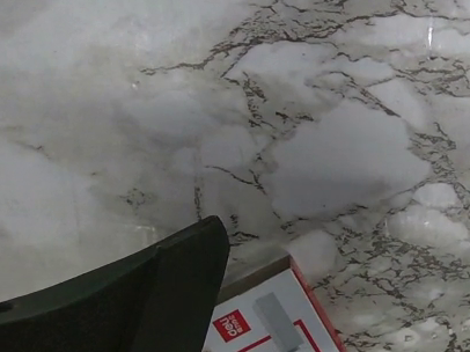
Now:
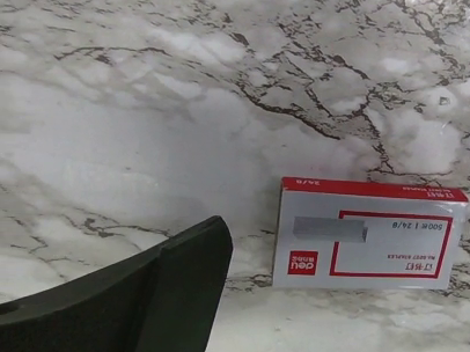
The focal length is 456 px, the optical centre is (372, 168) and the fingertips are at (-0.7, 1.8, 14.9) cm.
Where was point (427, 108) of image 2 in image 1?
[395, 345]
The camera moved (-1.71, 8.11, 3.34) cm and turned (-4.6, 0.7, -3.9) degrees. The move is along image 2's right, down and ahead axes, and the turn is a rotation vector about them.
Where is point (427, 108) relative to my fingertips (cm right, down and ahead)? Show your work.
Match in image 1: (395, 345)
Lens distortion: small
With the camera's turn undone = (395, 345) rotated by (4.6, -0.7, 3.9) degrees = (378, 305)
Parallax in y = 305 - 108 = 197 px
Pixels from centre = 305 - 168 = 137 px
Depth = (focal length · move down - pixels from centre · move ahead) / parallax = (456 · 8.11 - 137 · 3.34) / 197 = (3698.16 - 457.58) / 197 = 3240.58 / 197 = 16.4 cm
Right of the camera = (x - centre x) · depth / focal length = (427 - 372) · 16.4 / 456 = 2.0 cm
Down from the camera = (y - centre y) · depth / focal length = (108 - 168) · 16.4 / 456 = -2.2 cm
From the fingertips = (right, down, depth) - fingertips = (2.0, -2.2, 16.4) - (-0.7, 1.8, 14.9) = (2.7, -4.0, 1.5) cm
Between the fingers? no
